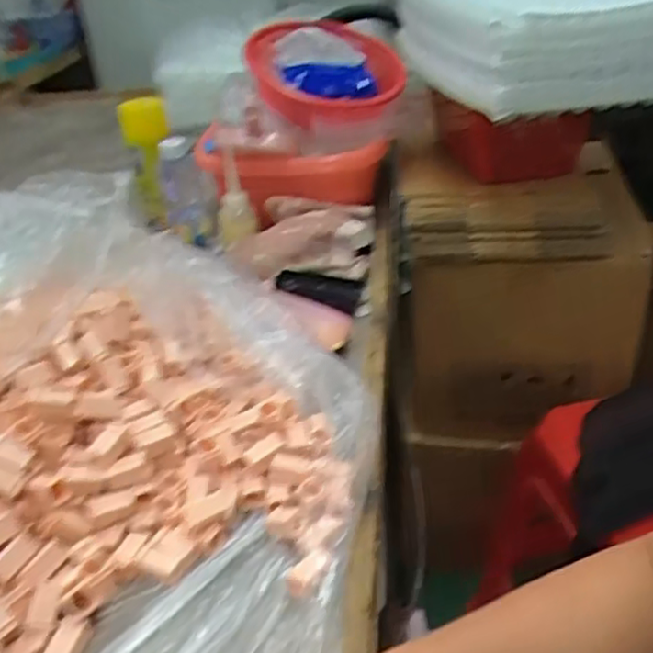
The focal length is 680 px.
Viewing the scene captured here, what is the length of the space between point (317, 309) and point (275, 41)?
36.0 centimetres

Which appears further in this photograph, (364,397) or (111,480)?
(364,397)

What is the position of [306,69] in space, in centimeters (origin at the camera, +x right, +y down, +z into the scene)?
(-2.6, -33.4, 88.2)

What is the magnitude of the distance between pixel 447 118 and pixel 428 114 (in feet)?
0.124

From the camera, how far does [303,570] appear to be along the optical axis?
50.4 centimetres

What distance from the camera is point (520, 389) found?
3.332 feet

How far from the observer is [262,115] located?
32.86 inches

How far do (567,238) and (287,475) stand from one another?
1.633 ft

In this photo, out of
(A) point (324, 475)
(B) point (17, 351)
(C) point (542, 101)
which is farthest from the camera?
(C) point (542, 101)

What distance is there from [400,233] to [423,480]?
1.388 ft

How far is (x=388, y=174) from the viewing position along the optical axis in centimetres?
97.0

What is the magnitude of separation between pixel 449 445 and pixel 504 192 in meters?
0.412

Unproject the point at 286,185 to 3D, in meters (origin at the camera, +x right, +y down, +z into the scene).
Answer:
(-0.055, -0.190, 0.916)

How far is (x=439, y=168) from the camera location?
0.938m

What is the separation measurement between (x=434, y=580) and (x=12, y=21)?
2285 mm

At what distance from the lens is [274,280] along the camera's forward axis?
32.60 inches

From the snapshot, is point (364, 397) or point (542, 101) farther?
point (542, 101)

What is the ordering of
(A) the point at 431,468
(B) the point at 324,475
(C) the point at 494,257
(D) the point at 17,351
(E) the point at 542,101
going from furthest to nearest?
(A) the point at 431,468
(C) the point at 494,257
(E) the point at 542,101
(D) the point at 17,351
(B) the point at 324,475

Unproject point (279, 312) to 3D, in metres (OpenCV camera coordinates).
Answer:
(-0.050, -0.015, 0.722)

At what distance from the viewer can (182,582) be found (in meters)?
0.529

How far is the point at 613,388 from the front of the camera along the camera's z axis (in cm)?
101.8

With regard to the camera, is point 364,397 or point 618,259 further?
point 618,259

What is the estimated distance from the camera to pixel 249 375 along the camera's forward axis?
2.230 ft
